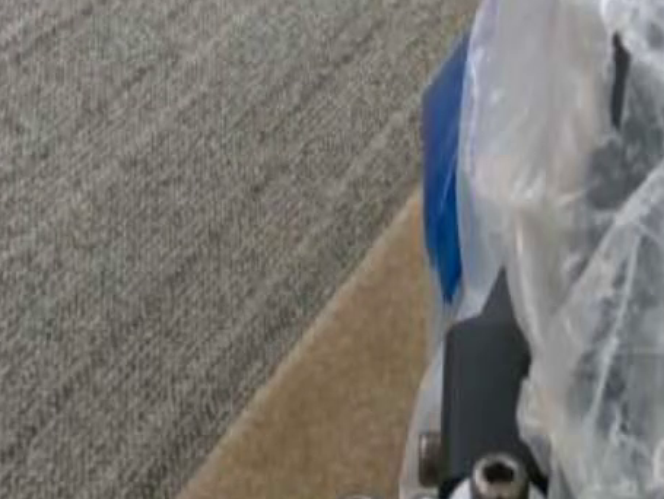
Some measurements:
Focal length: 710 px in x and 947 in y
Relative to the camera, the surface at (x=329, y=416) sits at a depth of 41.2 centimetres.
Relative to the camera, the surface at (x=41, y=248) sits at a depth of 45.8 centimetres.
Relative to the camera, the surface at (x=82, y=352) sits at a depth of 43.0 centimetres.
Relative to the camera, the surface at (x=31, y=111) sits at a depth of 50.6 centimetres.
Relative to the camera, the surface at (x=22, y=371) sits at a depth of 42.2 centimetres.
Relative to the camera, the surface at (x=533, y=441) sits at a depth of 10.6 centimetres.
